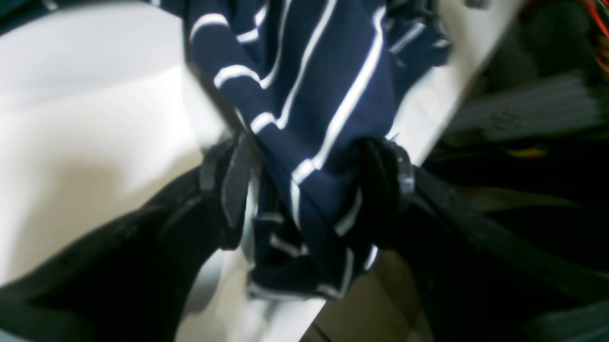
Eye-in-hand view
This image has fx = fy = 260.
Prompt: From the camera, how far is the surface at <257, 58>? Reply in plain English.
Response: About 134 millimeters from the camera.

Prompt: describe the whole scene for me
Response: A dark gripper has its two fingers around a bunched-up navy cloth with white stripes, hanging over or resting near a white surface. The right side is a blurry, darker background with some black shapes and a bit of red-orange near the top corner.

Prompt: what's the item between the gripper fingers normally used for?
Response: Most likely wearing as clothing

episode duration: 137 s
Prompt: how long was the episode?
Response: The episode lasted 137 s.

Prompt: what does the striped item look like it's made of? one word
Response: Fabric

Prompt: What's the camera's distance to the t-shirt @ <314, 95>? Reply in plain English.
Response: Its depth is about 118 millimeters.

